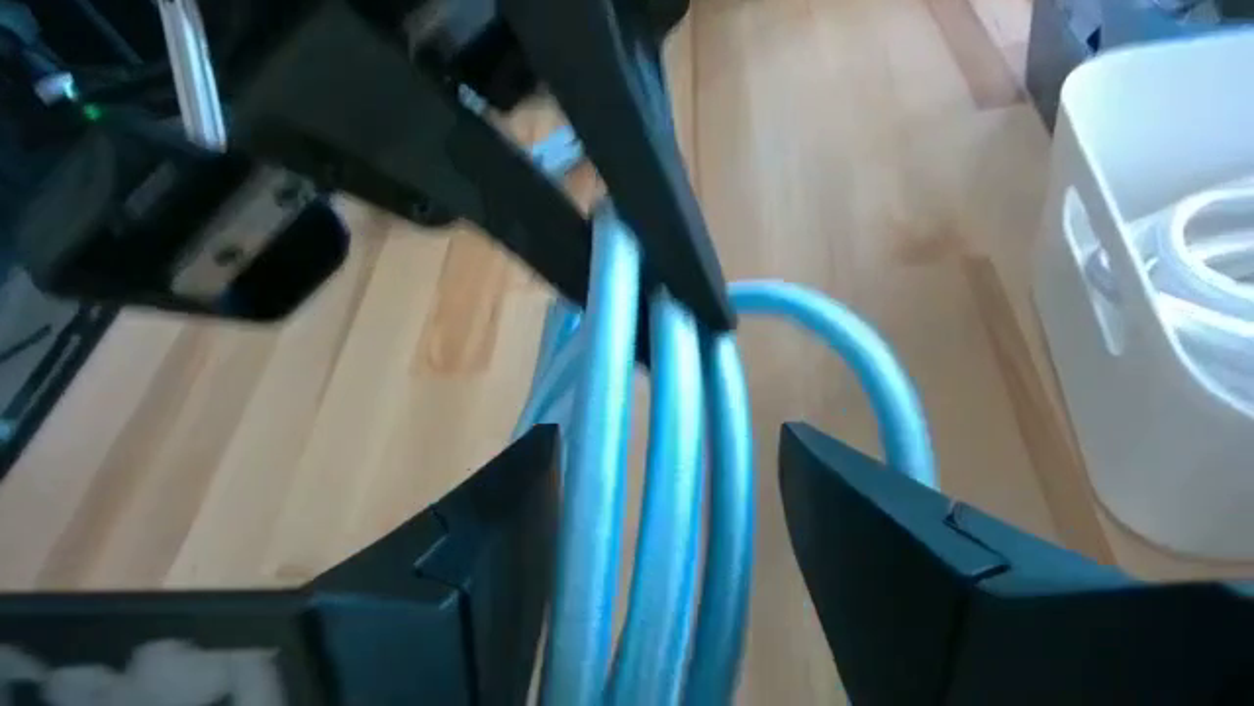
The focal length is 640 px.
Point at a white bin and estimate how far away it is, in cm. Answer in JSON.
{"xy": [1157, 116], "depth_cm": 20.2}
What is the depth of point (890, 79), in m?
0.346
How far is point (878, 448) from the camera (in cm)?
22.3
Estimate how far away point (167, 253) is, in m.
0.128
